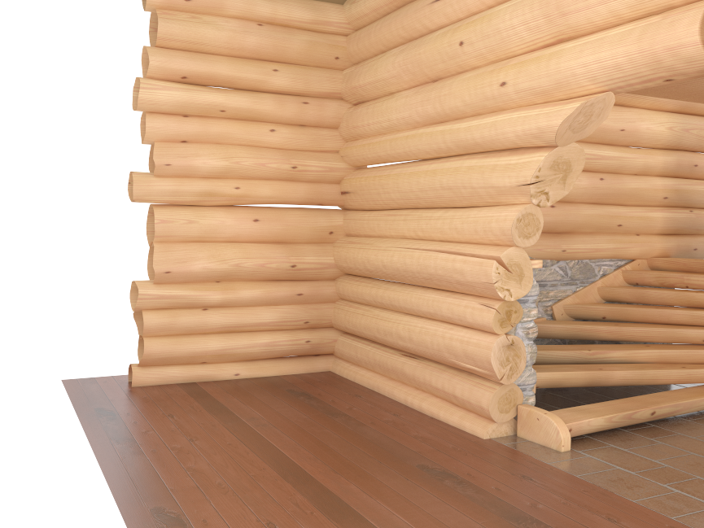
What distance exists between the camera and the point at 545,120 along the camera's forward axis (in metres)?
5.41

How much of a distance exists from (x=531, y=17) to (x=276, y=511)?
4048 millimetres

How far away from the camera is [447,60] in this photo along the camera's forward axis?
6636mm

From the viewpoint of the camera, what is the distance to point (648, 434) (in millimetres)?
6274

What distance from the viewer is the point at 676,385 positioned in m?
8.27

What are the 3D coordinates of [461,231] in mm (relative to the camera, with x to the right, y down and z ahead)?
(995, -297, 6570)

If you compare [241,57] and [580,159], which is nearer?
[580,159]

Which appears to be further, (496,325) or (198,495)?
(496,325)

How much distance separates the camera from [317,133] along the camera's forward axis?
8522 millimetres

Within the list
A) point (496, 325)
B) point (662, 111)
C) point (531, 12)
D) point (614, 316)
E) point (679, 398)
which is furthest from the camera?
point (662, 111)

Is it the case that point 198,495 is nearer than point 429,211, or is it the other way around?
point 198,495

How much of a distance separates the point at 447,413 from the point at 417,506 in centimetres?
202

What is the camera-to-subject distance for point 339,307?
28.4 feet

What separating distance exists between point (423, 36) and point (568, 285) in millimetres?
3207

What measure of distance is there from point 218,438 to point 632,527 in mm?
3262

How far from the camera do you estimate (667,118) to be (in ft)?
27.7

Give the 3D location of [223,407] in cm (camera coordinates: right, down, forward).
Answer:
(-124, 138, 701)

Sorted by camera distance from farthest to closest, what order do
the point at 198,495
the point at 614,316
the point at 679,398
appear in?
the point at 614,316
the point at 679,398
the point at 198,495

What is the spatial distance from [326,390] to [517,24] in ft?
13.7

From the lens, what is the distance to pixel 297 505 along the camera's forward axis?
461 cm

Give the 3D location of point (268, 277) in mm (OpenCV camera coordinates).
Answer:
(-961, 151, 8374)

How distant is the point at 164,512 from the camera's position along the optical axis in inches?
176

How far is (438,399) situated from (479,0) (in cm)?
364
